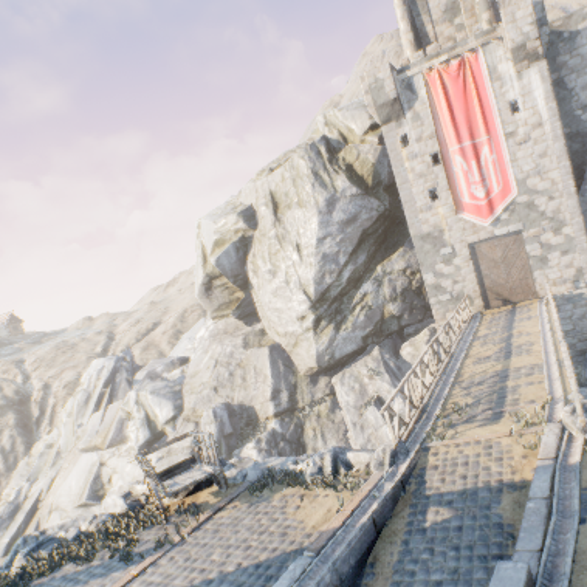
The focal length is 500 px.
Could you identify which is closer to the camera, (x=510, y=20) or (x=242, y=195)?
(x=510, y=20)

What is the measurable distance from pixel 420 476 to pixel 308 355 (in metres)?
21.9

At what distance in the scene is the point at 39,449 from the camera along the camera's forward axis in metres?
45.6

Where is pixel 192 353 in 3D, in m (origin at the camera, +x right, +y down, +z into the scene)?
(-7.87, 5.04, 41.12)

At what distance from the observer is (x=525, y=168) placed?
2577 cm

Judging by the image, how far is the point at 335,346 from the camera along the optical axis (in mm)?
31433

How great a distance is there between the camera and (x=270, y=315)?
34.9 metres

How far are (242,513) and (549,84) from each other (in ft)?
82.2

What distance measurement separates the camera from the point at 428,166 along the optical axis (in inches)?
1103

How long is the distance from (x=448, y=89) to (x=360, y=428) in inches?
783

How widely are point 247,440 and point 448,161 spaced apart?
68.8 feet

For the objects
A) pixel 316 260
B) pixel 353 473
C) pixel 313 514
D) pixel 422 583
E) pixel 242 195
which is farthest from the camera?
pixel 242 195

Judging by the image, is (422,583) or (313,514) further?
(313,514)

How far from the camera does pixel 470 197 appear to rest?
27.0 metres

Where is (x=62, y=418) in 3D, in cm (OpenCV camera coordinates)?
(-2032, 1145, 4648)

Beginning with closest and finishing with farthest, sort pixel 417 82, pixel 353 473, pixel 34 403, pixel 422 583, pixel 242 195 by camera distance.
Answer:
1. pixel 422 583
2. pixel 353 473
3. pixel 417 82
4. pixel 242 195
5. pixel 34 403

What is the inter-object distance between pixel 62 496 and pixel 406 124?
114ft

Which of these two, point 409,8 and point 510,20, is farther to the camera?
point 409,8

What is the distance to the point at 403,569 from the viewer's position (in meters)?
8.33

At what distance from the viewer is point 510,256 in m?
26.9

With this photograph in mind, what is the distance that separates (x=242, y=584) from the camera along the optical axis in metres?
8.55

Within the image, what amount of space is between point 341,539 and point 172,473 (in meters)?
6.38

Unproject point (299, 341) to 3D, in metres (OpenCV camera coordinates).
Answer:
(0.60, 3.31, 33.24)
